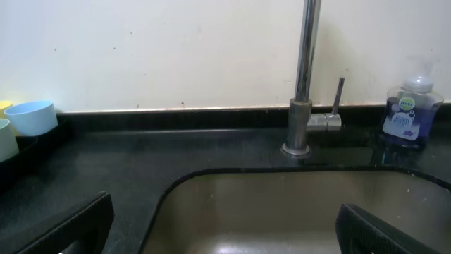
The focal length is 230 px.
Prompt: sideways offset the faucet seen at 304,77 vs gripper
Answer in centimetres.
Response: 12.1 cm to the right

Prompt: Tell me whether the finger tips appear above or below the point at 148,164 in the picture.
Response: below

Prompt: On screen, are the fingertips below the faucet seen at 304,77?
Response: yes

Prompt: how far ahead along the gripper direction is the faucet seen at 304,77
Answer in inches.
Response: ~11.6 in

